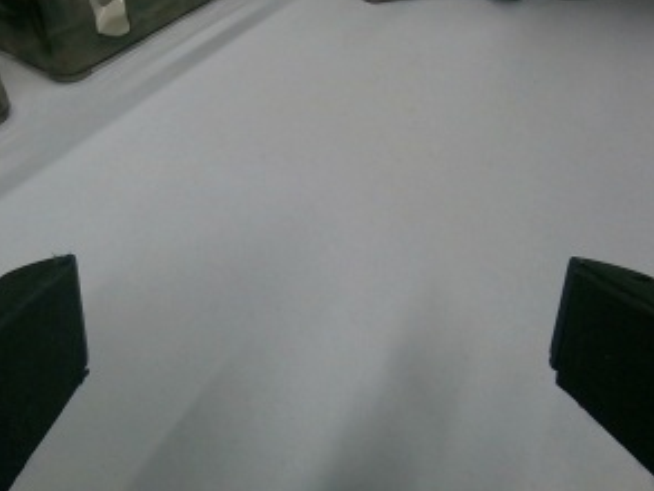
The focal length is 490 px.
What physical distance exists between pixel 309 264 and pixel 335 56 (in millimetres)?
130

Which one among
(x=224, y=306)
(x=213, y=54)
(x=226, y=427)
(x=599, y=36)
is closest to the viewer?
(x=226, y=427)

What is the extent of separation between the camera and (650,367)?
7.0cm

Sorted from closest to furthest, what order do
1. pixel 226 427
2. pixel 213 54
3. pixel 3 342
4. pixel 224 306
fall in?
pixel 3 342
pixel 226 427
pixel 224 306
pixel 213 54

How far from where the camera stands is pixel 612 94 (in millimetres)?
260

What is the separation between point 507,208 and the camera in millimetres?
194

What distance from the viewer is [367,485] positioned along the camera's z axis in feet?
0.397

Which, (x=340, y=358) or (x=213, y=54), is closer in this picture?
(x=340, y=358)

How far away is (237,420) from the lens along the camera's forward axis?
0.409ft

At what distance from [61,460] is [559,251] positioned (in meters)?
0.172

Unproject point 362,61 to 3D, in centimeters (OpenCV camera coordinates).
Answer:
(1.7, -9.2, 24.4)

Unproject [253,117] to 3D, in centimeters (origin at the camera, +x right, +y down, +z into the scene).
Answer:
(-3.2, -5.4, 20.3)

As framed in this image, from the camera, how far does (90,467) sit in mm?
111

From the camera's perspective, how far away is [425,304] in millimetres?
158

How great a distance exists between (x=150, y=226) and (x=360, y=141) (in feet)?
0.308

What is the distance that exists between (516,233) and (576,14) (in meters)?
0.208

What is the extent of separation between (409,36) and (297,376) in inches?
8.11

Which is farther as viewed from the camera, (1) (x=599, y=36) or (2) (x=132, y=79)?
(1) (x=599, y=36)

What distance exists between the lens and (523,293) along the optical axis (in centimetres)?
16.9

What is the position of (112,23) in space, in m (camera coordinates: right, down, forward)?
(-0.093, -0.097, 0.200)

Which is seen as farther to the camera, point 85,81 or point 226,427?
point 85,81

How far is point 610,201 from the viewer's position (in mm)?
206
